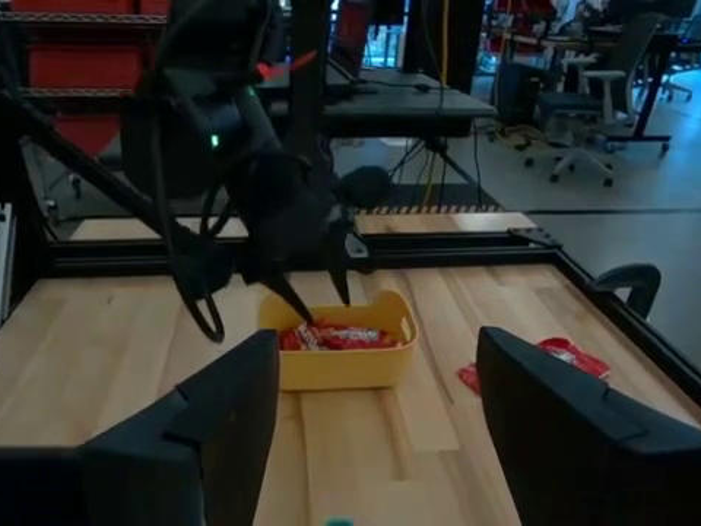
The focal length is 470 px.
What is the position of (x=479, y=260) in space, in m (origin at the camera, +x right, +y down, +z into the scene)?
(0.184, -0.003, 0.695)

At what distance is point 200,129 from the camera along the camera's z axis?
0.914ft

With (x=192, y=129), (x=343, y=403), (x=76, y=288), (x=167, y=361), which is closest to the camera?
(x=192, y=129)

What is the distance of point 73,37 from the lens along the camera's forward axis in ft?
7.03

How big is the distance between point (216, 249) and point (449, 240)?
0.44m

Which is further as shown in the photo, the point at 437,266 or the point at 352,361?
the point at 437,266

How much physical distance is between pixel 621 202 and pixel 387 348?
332.3 centimetres

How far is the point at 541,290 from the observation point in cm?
64.9

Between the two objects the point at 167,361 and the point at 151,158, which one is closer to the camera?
the point at 151,158

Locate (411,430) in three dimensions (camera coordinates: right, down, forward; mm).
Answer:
(54, 150, 428)

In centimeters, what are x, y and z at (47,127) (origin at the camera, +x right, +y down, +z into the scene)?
(-34.6, -15.4, 51.8)

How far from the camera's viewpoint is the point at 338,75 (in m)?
1.07

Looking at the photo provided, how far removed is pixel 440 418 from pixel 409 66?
112.8 cm

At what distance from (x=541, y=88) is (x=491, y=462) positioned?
4503 millimetres

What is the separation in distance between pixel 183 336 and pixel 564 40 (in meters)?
4.38

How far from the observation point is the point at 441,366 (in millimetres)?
505

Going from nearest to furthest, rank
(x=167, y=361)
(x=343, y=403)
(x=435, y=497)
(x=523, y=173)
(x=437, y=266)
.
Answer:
(x=435, y=497) → (x=343, y=403) → (x=167, y=361) → (x=437, y=266) → (x=523, y=173)

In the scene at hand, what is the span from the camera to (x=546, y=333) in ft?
1.85

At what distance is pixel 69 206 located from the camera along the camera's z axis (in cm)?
253.5

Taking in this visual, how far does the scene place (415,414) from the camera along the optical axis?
0.44 meters

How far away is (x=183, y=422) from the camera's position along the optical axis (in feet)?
0.21

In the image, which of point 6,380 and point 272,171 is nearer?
point 272,171

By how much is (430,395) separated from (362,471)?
0.11m
